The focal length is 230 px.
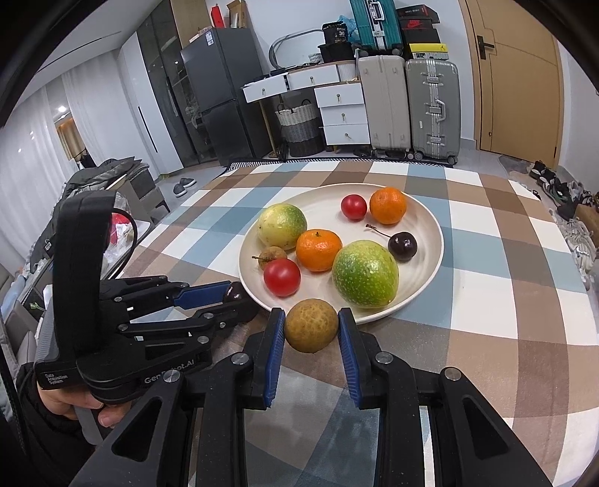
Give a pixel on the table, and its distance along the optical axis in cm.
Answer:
(487,262), 19.8 cm

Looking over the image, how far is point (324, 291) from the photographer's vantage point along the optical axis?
0.716 ft

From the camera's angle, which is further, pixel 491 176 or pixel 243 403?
pixel 491 176

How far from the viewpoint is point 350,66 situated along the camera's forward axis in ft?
4.743

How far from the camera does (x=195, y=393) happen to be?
0.206 feet

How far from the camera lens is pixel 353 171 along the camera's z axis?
1.372 ft

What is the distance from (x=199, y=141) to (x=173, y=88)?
3.349ft

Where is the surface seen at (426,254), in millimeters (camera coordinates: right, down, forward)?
(118, -4, 214)

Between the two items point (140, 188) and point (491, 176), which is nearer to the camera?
point (491, 176)

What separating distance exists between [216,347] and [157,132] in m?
4.402

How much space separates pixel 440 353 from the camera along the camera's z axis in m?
0.150

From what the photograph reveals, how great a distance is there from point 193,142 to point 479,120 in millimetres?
3840

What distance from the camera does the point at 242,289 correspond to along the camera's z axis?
21.4 centimetres

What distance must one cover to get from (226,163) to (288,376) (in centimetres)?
310.9

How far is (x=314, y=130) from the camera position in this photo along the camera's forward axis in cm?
209.9

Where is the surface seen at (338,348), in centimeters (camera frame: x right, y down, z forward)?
(2.3, 7.2, 17.6)

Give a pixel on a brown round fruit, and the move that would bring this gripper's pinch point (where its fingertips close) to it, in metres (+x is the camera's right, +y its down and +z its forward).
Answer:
(311, 325), offset (-0.001, -0.003, -0.017)

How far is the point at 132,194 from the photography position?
1.207 metres

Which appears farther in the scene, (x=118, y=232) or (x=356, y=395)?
(x=118, y=232)
